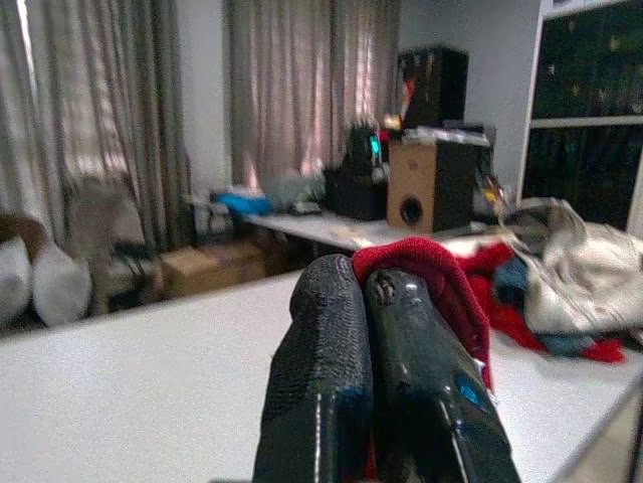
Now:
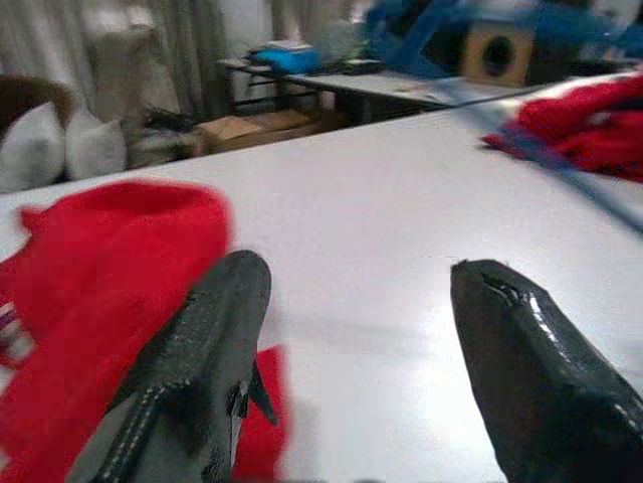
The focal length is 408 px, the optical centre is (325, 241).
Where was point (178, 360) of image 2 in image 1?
on the gripper
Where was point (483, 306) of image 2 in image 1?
on the gripper
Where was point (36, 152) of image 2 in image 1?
[6, 289]
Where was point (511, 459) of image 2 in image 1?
on the gripper
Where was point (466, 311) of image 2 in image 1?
on the gripper
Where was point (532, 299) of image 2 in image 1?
on the gripper
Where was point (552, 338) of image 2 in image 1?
on the gripper
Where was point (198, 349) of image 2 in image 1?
on the gripper
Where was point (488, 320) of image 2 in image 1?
on the gripper
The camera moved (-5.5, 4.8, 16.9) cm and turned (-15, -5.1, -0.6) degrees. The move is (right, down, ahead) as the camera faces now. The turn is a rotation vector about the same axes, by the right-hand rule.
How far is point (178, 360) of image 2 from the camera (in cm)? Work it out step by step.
In image 1: it moves with the camera, so can't triangulate
Depth by eye ≈ 6.0 cm
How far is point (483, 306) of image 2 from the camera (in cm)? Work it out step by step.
In image 1: it moves with the camera, so can't triangulate
Depth by eye ≈ 8.1 cm
